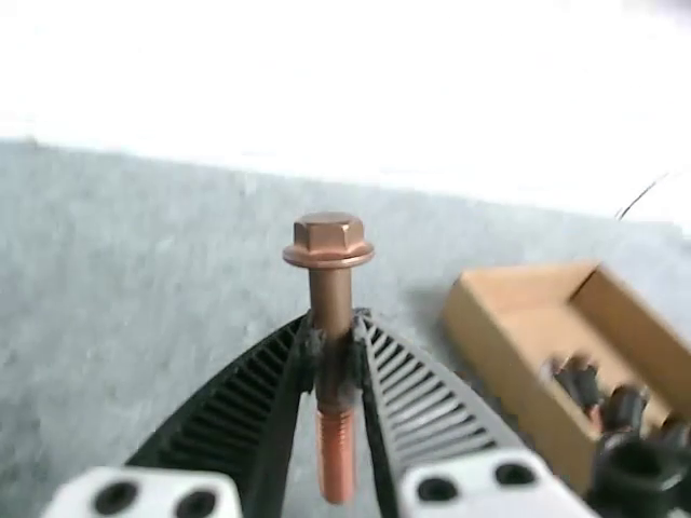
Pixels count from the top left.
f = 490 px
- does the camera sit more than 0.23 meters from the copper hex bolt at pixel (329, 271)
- nope
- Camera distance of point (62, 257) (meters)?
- roughly 0.286 meters
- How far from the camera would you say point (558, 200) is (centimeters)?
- roughly 58.5 centimeters
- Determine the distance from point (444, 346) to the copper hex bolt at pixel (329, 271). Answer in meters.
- roughly 0.233 meters
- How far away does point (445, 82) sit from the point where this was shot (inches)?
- roughly 17.5 inches
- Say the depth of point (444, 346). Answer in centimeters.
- roughly 32.4 centimeters
